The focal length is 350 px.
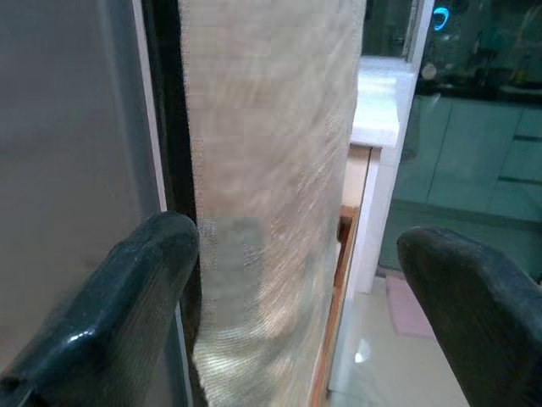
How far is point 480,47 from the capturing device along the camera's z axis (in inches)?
37.95

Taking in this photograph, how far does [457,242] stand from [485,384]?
0.097 feet

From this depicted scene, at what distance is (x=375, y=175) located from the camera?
0.622 metres

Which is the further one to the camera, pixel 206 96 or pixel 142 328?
pixel 206 96

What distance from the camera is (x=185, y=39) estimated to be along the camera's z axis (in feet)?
0.320

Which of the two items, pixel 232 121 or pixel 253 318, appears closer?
pixel 232 121

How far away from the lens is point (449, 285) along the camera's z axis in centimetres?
7.9

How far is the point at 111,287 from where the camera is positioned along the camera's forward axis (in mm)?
62

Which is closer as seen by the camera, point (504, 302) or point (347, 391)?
point (504, 302)

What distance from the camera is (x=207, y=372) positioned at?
6.39 inches

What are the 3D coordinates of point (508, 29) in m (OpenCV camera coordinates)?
(0.638, -0.477, 0.927)

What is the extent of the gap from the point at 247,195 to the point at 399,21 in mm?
1001

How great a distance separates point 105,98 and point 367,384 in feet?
3.229

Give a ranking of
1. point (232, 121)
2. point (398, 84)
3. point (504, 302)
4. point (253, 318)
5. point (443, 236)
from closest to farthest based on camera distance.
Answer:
point (504, 302) → point (443, 236) → point (232, 121) → point (253, 318) → point (398, 84)

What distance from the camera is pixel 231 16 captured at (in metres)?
0.096

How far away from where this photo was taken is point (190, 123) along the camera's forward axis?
11.1 centimetres

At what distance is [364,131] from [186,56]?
0.522 meters

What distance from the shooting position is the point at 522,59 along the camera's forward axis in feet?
3.111

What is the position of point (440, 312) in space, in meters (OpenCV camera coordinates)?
(0.040, 0.026, 0.082)

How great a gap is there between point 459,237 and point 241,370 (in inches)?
5.01

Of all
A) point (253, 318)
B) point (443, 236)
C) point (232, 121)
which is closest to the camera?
point (443, 236)

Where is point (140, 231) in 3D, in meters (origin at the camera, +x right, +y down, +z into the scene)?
(-0.032, 0.007, 0.083)
